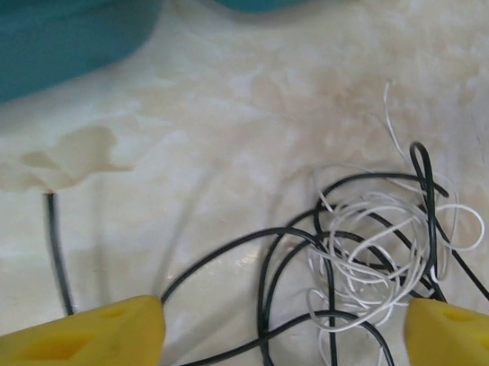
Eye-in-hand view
Prompt: The teal bin at [70, 21] sideways from the fingers: how far?
(A) 7 cm right
(B) 7 cm left
Response: (B) 7 cm left

Prompt: How much more forward travel do the fingers need to be level with the teal bin at [70, 21]?
(A) 1 cm
(B) 13 cm
(C) 6 cm
(D) 3 cm
Response: (C) 6 cm

Prompt: which way in the cam pic up or down so the jaws face the teal bin at [70, 21]
(A) down
(B) up
Response: (B) up

